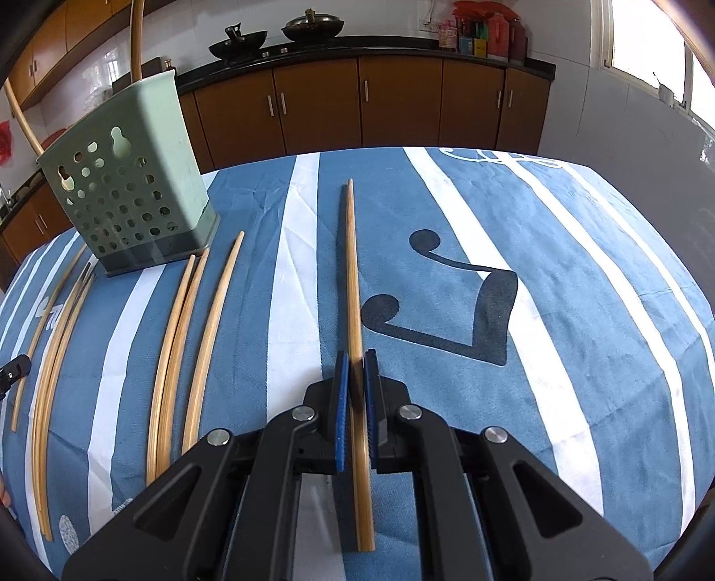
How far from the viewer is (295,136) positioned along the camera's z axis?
1.150 meters

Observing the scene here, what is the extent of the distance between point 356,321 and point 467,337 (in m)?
0.060

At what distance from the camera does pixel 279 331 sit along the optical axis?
5.72 inches

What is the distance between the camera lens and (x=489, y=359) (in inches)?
5.04

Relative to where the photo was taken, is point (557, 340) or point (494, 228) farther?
point (494, 228)

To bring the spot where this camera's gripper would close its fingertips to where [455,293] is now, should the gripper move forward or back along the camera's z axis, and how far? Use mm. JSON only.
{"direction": "forward", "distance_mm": 29}

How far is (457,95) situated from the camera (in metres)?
1.079

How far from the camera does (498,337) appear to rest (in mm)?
136

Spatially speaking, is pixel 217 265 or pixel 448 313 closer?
pixel 448 313

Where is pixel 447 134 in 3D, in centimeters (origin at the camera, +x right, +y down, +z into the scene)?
(48.0, -83.2, 125.3)

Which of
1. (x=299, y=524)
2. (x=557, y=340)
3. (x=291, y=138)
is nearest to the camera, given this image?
(x=299, y=524)

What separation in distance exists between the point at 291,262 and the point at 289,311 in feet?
0.135

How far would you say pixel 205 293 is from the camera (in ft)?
0.545

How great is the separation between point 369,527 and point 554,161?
1.625 ft

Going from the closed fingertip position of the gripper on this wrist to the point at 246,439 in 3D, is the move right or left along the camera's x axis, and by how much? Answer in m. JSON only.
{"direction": "left", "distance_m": 0.033}

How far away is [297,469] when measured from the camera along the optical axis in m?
0.060

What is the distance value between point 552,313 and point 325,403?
0.484 feet

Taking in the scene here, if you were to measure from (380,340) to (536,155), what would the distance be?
1932 millimetres

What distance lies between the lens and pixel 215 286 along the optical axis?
6.67 inches

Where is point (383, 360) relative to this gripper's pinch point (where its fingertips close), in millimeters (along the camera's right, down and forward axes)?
(12, -2, 3)

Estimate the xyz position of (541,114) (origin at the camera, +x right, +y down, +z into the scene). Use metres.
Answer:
(1.131, -1.078, 1.145)

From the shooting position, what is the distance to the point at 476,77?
99.5cm

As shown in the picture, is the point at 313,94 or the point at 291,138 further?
the point at 291,138

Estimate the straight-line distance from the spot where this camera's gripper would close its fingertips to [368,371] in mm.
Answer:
28

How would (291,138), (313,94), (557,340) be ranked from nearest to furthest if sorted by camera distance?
(557,340), (313,94), (291,138)

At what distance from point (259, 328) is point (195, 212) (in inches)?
4.39

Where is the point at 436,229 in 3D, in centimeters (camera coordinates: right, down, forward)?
(6.0, -4.6, 20.0)
